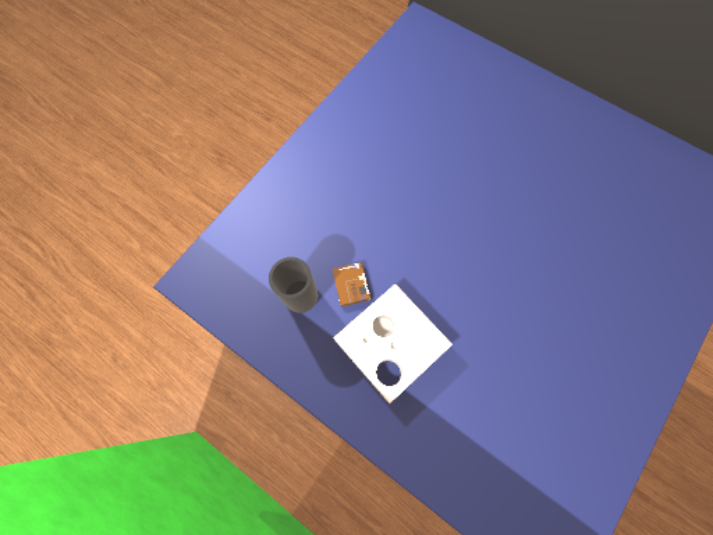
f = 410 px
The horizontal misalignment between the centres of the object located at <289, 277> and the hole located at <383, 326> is 13 centimeters.
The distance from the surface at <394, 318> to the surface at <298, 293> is 15 centimeters.
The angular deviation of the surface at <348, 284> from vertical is 90 degrees.
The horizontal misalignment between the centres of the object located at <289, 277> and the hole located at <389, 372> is 17 centimeters.
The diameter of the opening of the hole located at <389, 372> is 4 centimeters.
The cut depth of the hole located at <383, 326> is 2 centimeters.
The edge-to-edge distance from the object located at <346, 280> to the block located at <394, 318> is 1 centimeter.
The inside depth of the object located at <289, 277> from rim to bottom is 9 centimeters.
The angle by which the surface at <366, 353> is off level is 0 degrees.
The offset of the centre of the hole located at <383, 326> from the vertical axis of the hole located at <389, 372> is 6 centimeters.
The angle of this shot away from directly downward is 18 degrees.
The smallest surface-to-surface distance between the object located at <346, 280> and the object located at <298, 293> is 3 centimeters.
